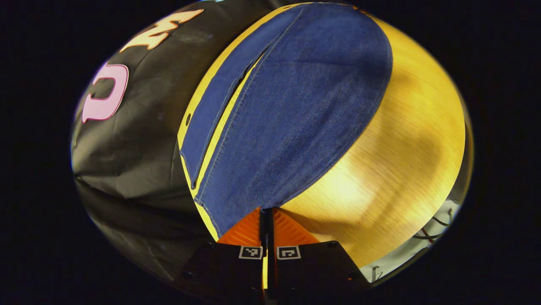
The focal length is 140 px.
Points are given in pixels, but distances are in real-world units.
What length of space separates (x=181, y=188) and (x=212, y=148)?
0.661 m

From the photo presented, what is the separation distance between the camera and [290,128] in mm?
140

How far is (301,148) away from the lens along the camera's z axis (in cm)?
13.1

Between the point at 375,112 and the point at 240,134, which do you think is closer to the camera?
the point at 375,112

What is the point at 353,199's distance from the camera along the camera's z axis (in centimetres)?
9.3

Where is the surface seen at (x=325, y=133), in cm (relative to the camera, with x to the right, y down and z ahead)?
(5.1, -2.2, 11.6)

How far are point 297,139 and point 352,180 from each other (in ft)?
0.228

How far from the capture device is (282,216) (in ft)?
0.379

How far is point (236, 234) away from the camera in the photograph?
8.5 cm

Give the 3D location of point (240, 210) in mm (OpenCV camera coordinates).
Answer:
(-43, 91, 177)

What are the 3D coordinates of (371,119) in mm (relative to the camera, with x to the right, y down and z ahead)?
(87, -34, 88)

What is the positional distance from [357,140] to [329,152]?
1.13 inches

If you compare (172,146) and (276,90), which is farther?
(172,146)

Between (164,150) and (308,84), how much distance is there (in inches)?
27.25

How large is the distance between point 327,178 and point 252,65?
10.29 inches

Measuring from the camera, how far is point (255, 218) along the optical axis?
0.113 metres

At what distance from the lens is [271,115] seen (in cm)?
16.3

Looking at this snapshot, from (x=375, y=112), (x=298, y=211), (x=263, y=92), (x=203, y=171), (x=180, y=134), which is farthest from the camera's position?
(x=180, y=134)

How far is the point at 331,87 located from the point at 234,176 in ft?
0.600

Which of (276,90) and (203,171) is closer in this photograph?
(276,90)

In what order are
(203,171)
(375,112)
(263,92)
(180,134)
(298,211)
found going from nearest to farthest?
(375,112) → (298,211) → (263,92) → (203,171) → (180,134)

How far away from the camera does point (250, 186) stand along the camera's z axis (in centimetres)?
17.0

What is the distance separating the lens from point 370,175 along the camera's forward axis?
87 mm
